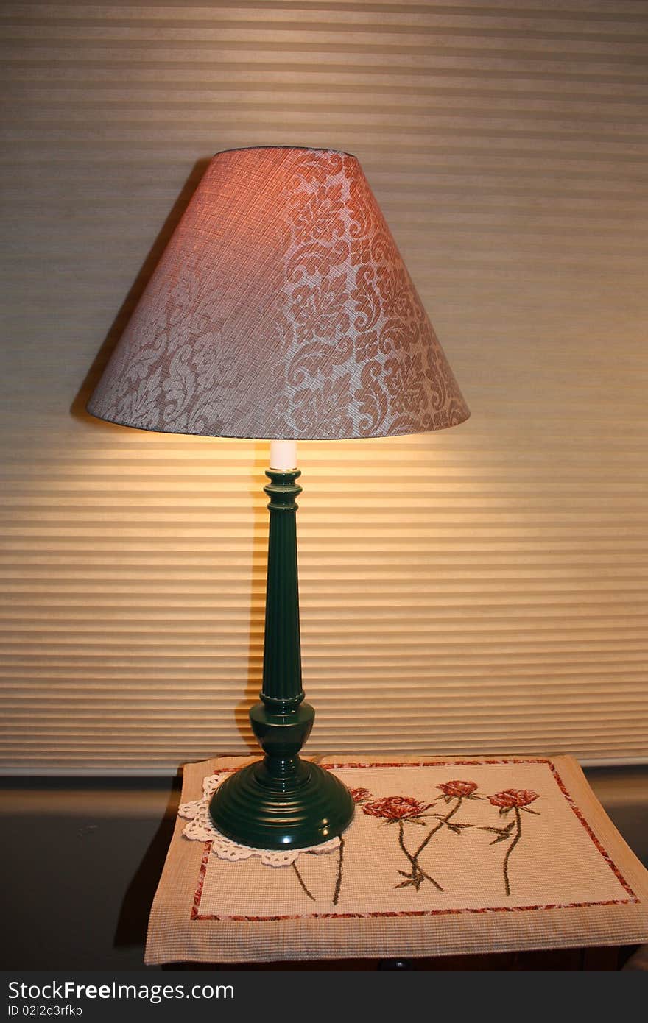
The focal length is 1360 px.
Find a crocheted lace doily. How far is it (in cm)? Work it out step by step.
Location: (227, 845)
Edge pixels: (178, 808), (332, 851)
Apparent size = sqrt((332 - 178)**2 + (851 - 808)**2) = 160 px
True size ~ 13.8 cm
Distance from the camera = focal length * true size / apparent size = 1360 * 13.8 / 160 = 117.3 cm
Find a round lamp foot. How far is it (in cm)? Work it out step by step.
Location: (282, 805)
Edge pixels: (210, 807), (353, 804)
Apparent size = sqrt((353 - 210)**2 + (807 - 804)**2) = 143 px
True size ~ 12.4 cm
Distance from the camera = focal length * true size / apparent size = 1360 * 12.4 / 143 = 117.9 cm
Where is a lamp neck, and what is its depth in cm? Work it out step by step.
Location: (282, 597)
Edge pixels: (282, 712), (283, 471)
Apparent size = sqrt((283 - 282)**2 + (712 - 471)**2) = 241 px
True size ~ 20.6 cm
Distance from the camera = focal length * true size / apparent size = 1360 * 20.6 / 241 = 116.2 cm
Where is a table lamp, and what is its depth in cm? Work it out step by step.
Location: (282, 372)
Edge pixels: (282, 146), (282, 847)
Apparent size = 847 - 146 = 701 px
True size ~ 52.7 cm
Distance from the camera = focal length * true size / apparent size = 1360 * 52.7 / 701 = 102.2 cm
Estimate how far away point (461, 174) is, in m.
1.257
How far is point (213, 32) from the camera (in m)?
1.219
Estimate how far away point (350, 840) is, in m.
1.181
